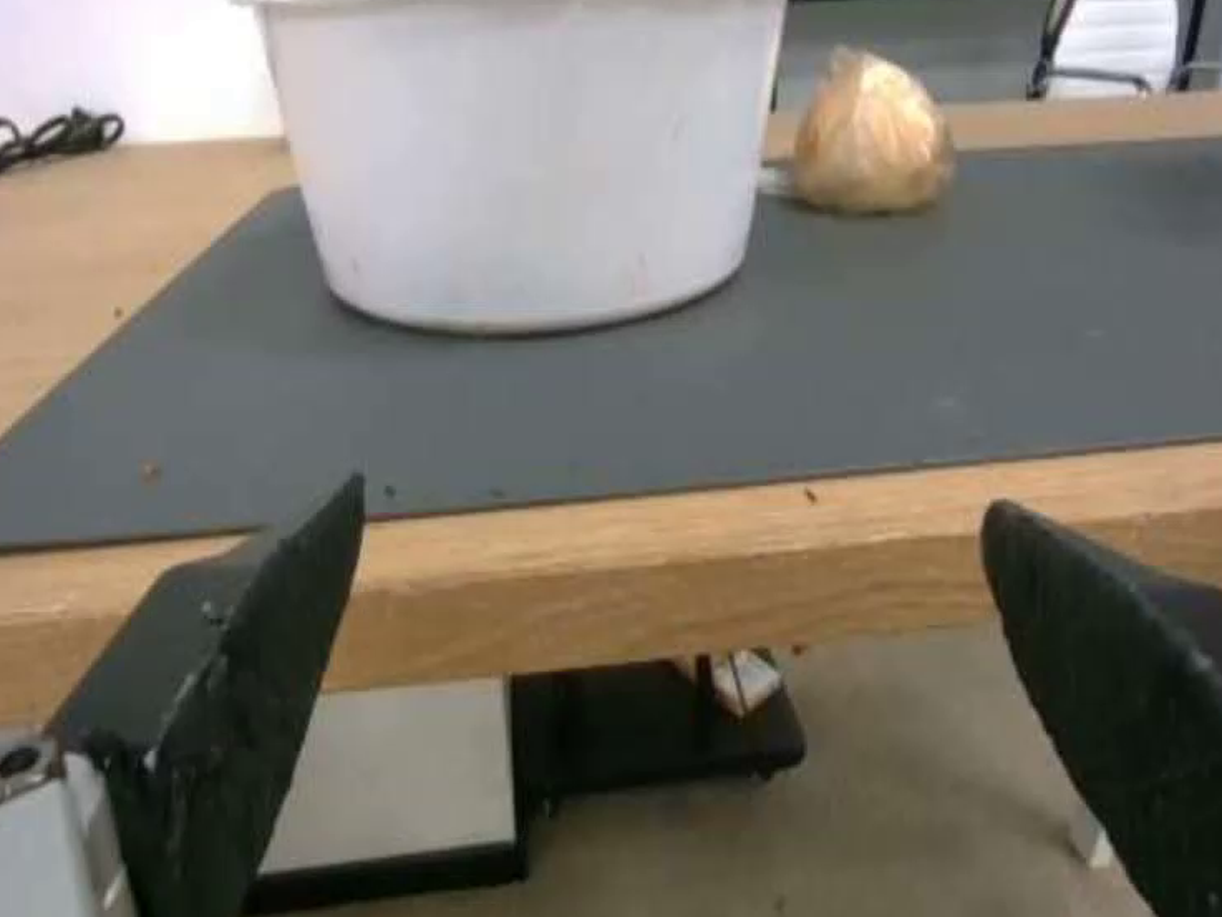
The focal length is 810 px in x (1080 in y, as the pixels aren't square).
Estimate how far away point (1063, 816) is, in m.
1.196
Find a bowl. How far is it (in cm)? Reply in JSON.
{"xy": [519, 136], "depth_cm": 27.1}
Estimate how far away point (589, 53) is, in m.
0.262
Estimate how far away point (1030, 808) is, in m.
1.212
